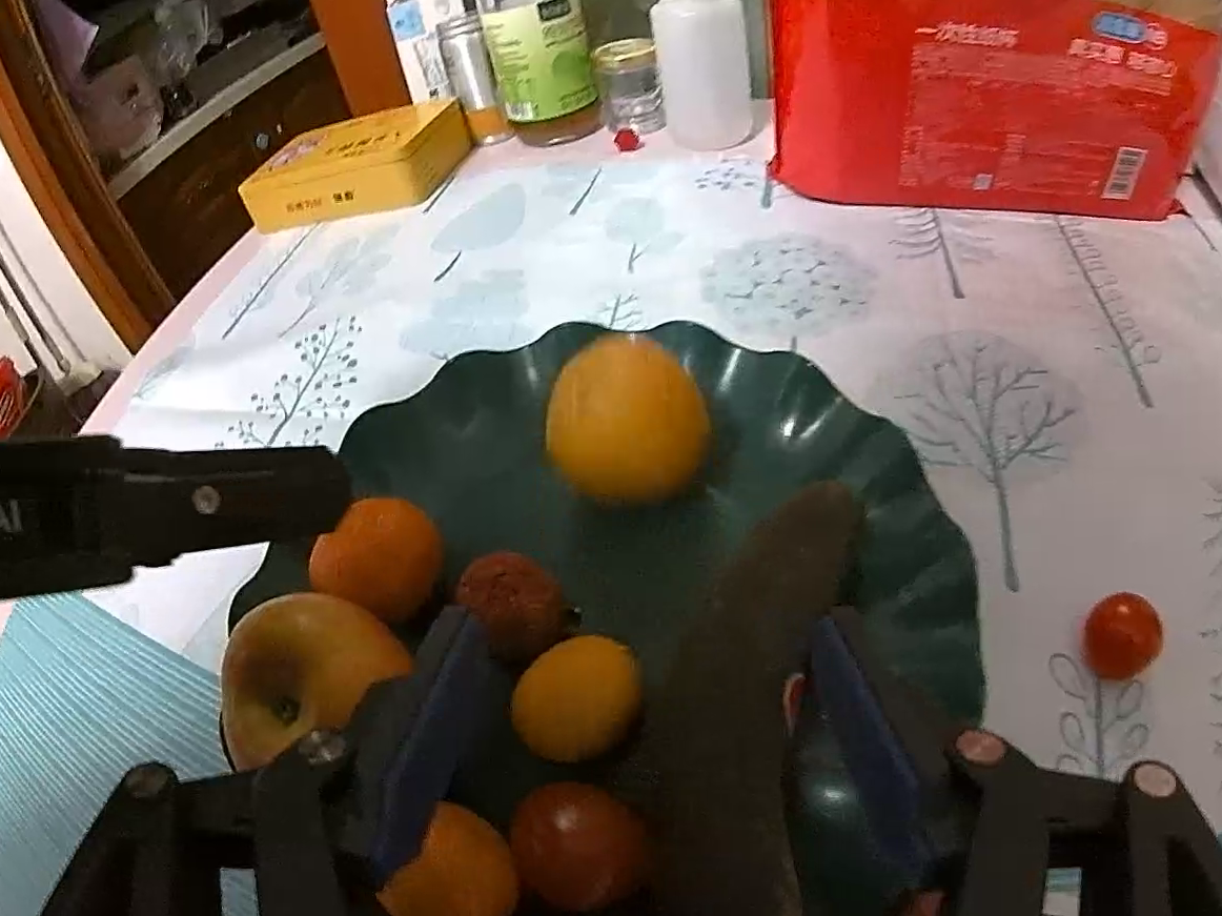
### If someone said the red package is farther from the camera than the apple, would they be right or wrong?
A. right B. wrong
A. right

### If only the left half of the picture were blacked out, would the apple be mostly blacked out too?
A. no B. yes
B. yes

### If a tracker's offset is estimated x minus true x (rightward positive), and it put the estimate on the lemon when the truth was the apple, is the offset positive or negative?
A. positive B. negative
A. positive

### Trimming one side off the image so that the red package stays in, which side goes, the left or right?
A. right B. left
B. left

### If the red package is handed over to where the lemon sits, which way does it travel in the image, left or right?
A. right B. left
B. left

